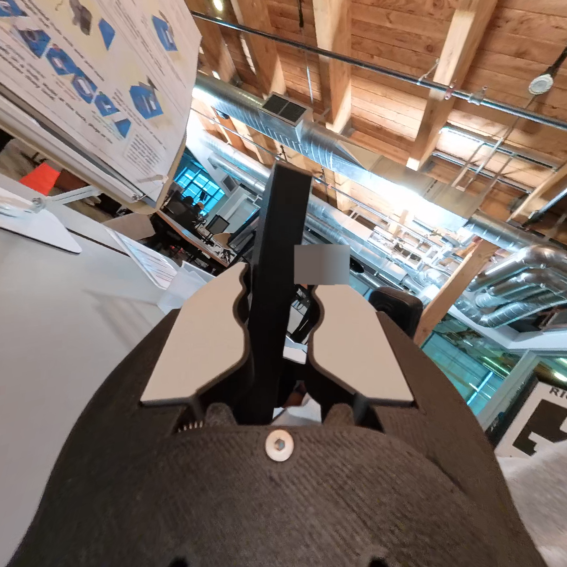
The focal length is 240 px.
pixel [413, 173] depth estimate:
2.60 m
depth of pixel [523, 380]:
3.09 m
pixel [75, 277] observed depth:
0.35 m
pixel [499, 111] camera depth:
2.19 m
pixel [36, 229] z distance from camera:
0.38 m
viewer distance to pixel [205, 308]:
0.09 m
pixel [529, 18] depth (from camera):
1.66 m
